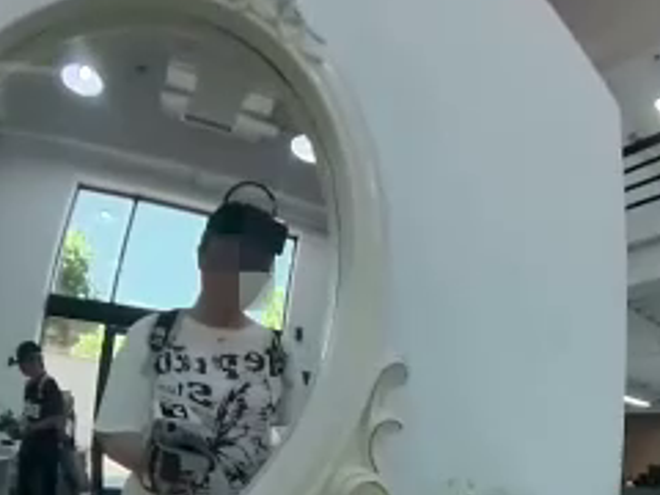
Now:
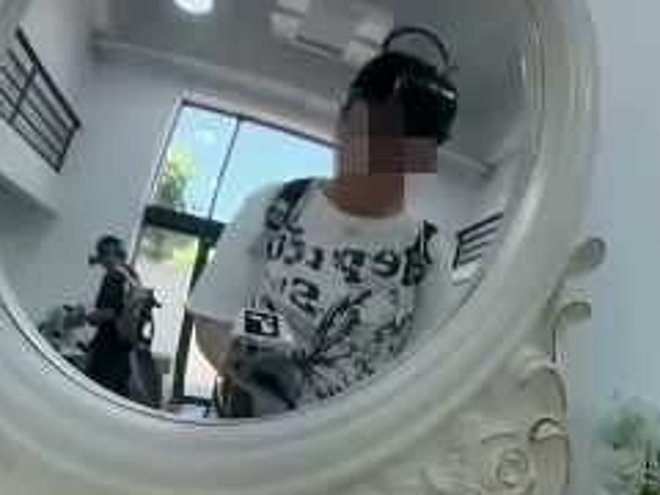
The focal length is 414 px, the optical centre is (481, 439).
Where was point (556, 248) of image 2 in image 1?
[362, 376]
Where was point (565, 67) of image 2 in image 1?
[353, 209]
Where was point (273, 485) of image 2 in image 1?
out of view
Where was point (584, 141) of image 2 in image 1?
[376, 275]
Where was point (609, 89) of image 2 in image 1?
[409, 208]
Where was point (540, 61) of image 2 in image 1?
[333, 205]
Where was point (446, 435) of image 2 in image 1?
out of view
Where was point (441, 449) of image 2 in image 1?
out of view
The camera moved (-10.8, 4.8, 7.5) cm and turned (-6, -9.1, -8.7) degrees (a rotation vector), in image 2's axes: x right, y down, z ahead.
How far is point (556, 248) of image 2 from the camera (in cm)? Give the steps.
Same point in image 1: (362, 376)
Lens distortion: too large to triangulate
Depth by eye: about 33.7 cm
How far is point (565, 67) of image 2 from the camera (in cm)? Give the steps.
Same point in image 1: (353, 209)
Lens distortion: too large to triangulate
Depth by eye: about 30.3 cm
